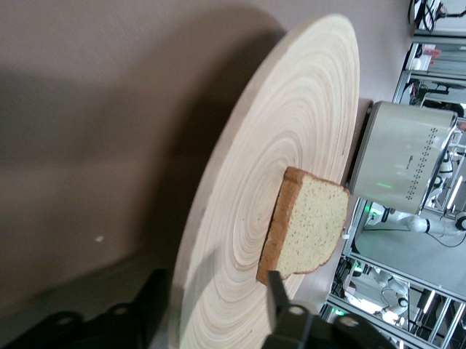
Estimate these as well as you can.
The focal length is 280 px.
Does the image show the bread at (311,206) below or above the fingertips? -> above
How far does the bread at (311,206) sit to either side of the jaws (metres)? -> 0.084m right
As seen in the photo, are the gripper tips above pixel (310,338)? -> yes
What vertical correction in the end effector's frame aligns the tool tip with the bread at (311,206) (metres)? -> 0.024m up
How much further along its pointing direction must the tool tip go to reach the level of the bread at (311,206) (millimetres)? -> 111mm
